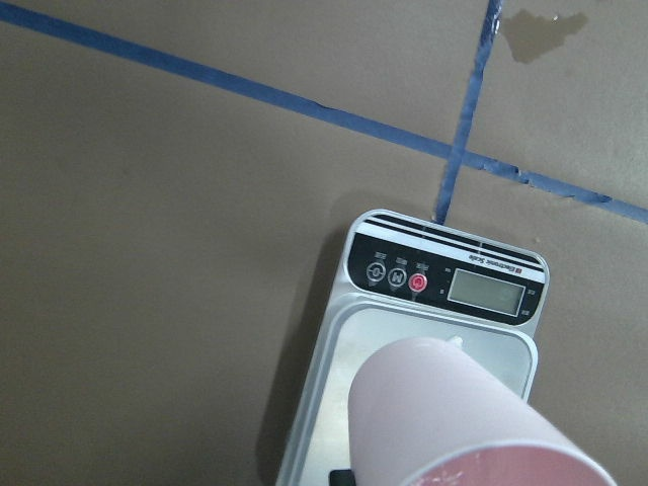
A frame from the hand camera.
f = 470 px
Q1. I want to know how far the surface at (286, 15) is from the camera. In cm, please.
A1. Close to 28.3 centimeters.

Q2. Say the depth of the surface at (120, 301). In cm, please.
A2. The camera is 27.8 centimeters from the surface at (120, 301).

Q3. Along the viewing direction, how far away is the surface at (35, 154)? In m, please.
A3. Estimated at 0.259 meters.

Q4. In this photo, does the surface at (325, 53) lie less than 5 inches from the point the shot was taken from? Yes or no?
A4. no

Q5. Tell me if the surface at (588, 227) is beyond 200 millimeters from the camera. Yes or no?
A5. yes

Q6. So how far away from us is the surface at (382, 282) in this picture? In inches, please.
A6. Its depth is about 11.6 inches.

